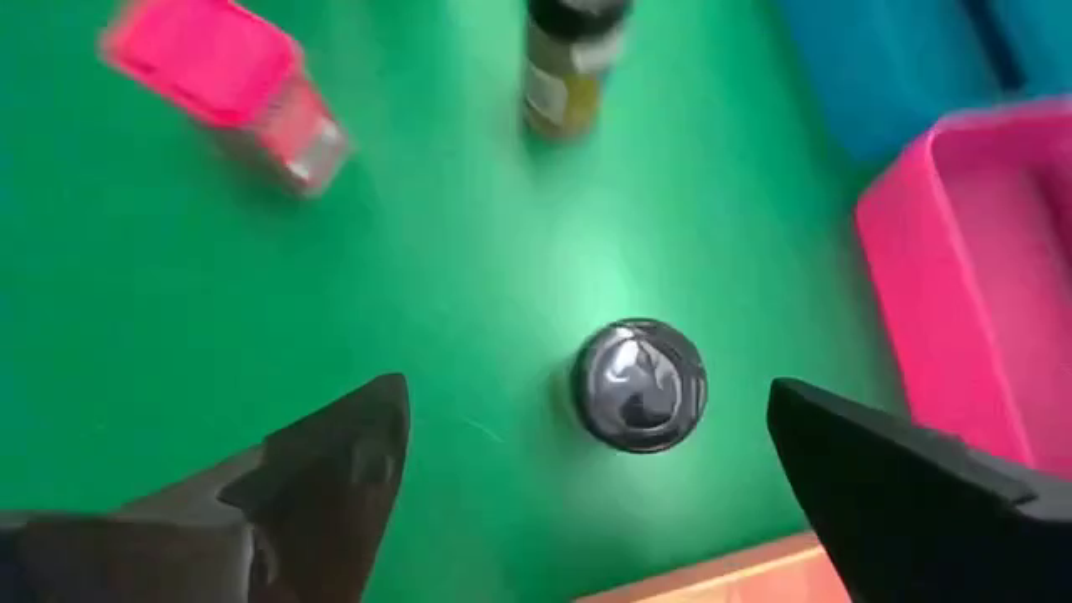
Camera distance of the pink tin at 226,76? Around 21.3 cm
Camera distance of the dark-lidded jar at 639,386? Around 17.2 cm
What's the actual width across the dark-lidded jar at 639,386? Around 4.3 cm
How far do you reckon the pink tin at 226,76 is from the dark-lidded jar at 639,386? Around 19.8 cm
